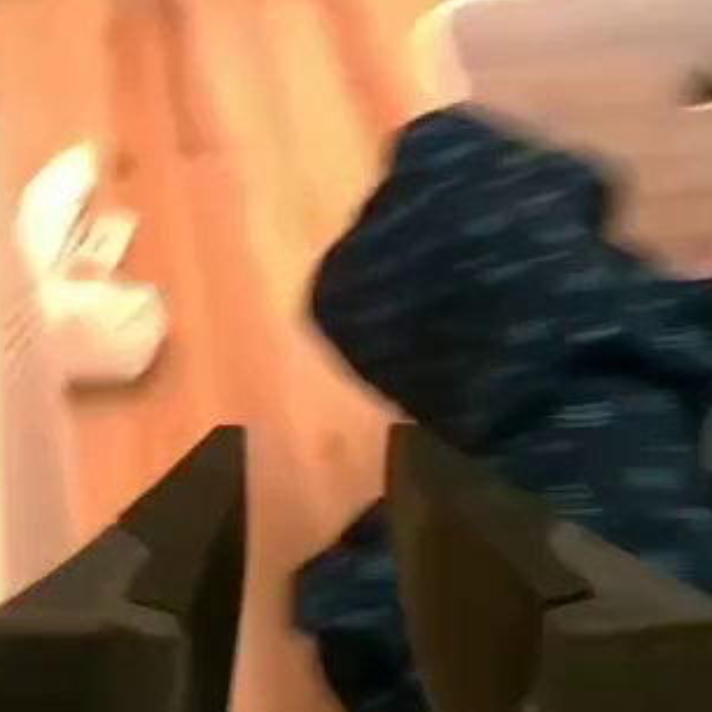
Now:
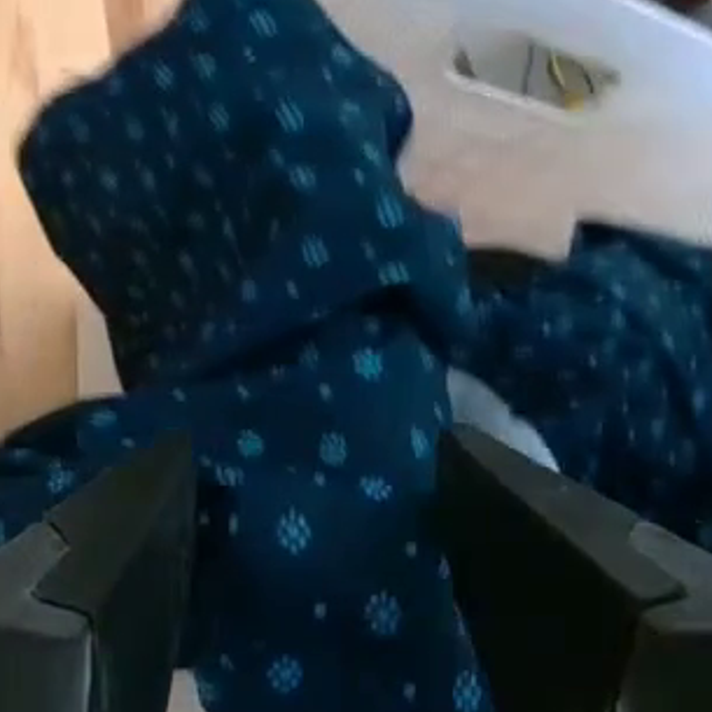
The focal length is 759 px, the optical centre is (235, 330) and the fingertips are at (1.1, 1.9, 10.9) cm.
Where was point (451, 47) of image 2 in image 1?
[685, 82]
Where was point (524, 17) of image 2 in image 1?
out of view
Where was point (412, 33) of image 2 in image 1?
[643, 86]
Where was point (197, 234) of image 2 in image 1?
[443, 339]
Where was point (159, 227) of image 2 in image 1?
[414, 341]
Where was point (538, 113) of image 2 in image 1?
out of view
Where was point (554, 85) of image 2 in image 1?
out of view
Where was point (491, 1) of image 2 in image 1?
out of view
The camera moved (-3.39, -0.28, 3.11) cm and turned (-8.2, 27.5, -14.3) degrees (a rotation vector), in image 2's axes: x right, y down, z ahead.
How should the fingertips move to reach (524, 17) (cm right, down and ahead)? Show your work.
Match in image 1: out of view, so can't triangulate
Estimated depth ≈ 26.8 cm
Right of the camera ≈ 10.3 cm
Down from the camera ≈ -11.2 cm
Offset = (right, down, depth) - fingertips = (10.3, -11.2, 26.8) - (1.1, 1.9, 10.9) = (9.2, -13.1, 15.9) cm
If I closed now, would that point be between the fingertips? no
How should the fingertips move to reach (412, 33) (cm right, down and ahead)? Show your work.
Match in image 1: (643, 86)
Lens distortion: small
Corrected for the turn = (643, 86) rotated by (8.2, -27.5, 14.3) degrees = (310, 60)
Disparity in x = 310 - 412 = -102 px
Pixels from centre = 310 - 235 = 75 px
Depth = (focal length × move right - pixels from centre × move ahead) / disparity = (759 × (-3.39) - 75 × 3.11) / (-102) = (-2573.01 - 233.25) / (-102) = -2806.26 / (-102) = 27.5 cm
Right of the camera = (x - centre x) × depth / focal length = (412 - 235) × 27.5 / 759 = 6.4 cm
Down from the camera = (y - centre y) × depth / focal length = (33 - 330) × 27.5 / 759 = -10.8 cm
Offset = (right, down, depth) - fingertips = (6.4, -10.8, 27.5) - (1.1, 1.9, 10.9) = (5.3, -12.7, 16.6) cm
If I closed now, would that point be between the fingertips? no
